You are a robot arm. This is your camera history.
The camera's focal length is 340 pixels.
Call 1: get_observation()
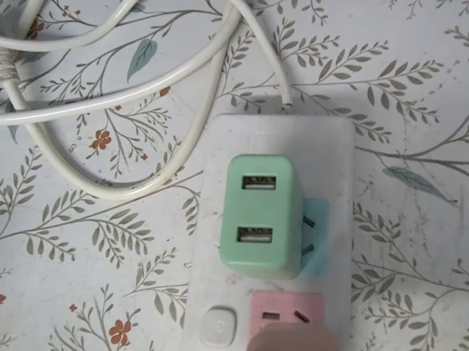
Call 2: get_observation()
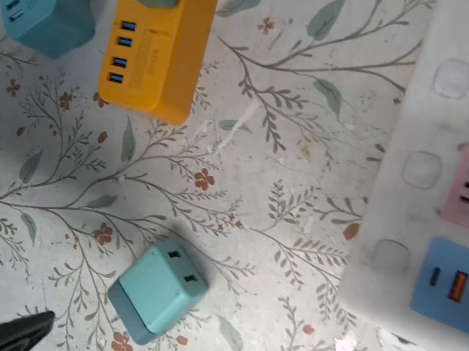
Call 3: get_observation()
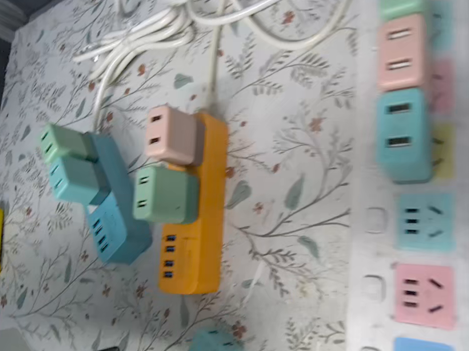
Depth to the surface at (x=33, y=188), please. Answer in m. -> about 0.573 metres
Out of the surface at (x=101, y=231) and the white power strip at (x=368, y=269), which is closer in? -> the white power strip at (x=368, y=269)
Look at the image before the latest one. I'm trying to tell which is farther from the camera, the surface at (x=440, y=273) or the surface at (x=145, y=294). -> the surface at (x=145, y=294)
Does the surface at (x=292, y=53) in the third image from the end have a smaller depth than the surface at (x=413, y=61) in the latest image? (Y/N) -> N
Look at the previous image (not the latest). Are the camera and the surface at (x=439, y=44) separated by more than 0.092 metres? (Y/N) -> Y
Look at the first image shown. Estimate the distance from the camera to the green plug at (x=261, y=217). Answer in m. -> about 0.119 metres
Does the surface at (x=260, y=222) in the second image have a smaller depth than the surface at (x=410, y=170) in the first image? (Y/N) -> N
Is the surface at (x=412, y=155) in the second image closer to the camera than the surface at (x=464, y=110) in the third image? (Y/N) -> Y
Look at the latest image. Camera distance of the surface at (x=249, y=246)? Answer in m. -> about 0.306 metres
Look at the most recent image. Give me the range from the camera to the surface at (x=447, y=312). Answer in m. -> about 0.171 metres
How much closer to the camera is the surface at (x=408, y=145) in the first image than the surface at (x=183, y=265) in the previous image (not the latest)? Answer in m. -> 0.033 metres
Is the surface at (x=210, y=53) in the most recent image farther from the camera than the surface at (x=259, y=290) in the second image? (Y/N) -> Y
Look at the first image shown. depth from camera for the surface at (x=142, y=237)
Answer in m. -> about 0.213 metres
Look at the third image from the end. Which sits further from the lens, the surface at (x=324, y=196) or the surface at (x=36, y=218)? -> the surface at (x=36, y=218)
